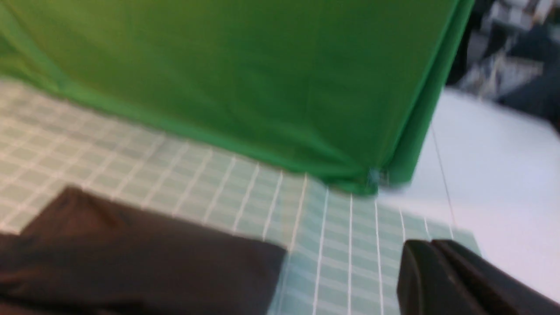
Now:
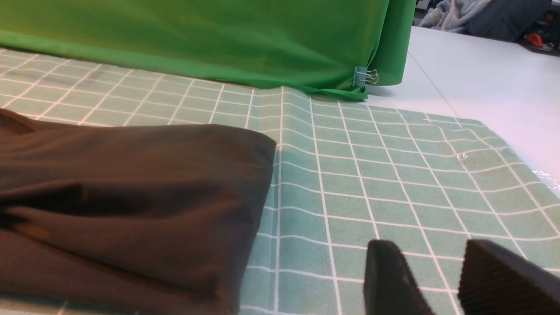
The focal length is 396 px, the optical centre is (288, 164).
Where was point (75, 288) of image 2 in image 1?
out of view
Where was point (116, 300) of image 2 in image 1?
out of view
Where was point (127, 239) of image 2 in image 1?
out of view
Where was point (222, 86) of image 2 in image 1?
[256, 170]
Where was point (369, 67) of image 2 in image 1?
[382, 169]
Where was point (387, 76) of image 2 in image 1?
[398, 175]
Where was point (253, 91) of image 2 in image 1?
[280, 177]
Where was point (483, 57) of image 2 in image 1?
[506, 145]
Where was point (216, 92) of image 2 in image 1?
[251, 177]
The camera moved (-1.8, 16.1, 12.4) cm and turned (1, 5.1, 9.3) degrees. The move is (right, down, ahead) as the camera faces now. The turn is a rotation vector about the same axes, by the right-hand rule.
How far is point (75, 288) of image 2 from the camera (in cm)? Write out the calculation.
Match in image 1: out of view, so can't triangulate
Estimated depth ≈ 26.9 cm
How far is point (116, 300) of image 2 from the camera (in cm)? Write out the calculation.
Match in image 1: out of view, so can't triangulate
Estimated depth ≈ 26.6 cm
